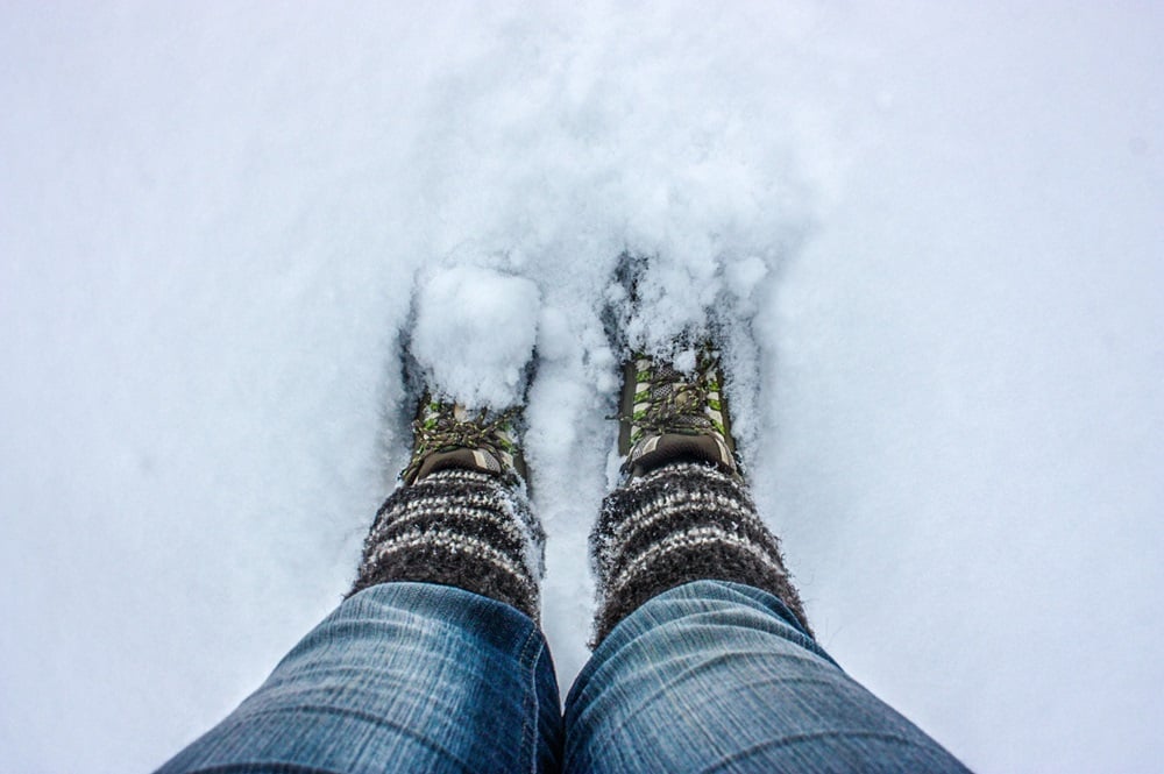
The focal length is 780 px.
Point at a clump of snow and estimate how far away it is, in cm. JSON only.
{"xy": [476, 334], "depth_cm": 67.1}
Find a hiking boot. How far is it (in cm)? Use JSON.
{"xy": [674, 416], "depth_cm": 66.4}
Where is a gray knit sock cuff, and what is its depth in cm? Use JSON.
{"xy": [681, 540], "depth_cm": 52.7}
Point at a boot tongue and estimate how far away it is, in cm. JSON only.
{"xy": [683, 453], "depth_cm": 62.1}
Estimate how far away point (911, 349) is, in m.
0.648
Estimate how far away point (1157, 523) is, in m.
0.599
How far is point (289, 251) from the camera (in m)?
0.673
